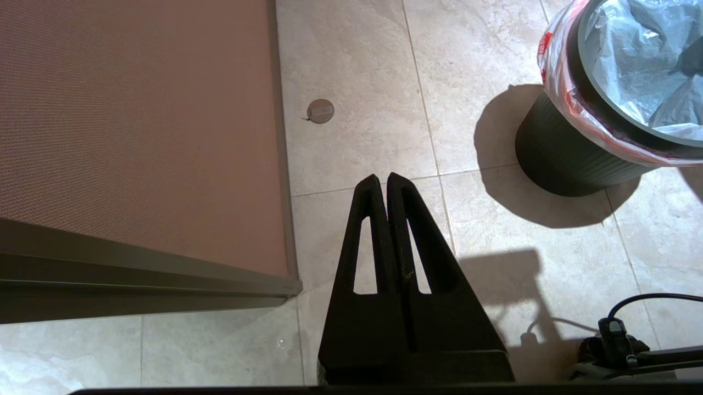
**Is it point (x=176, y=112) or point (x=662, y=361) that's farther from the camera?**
point (x=662, y=361)

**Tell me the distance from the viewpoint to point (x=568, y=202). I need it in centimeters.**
67.9

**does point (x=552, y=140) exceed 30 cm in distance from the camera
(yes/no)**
yes

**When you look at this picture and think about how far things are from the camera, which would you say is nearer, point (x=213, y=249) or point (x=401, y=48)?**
point (x=213, y=249)

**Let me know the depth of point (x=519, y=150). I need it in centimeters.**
70.1

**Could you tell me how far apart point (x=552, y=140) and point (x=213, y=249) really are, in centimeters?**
52.8

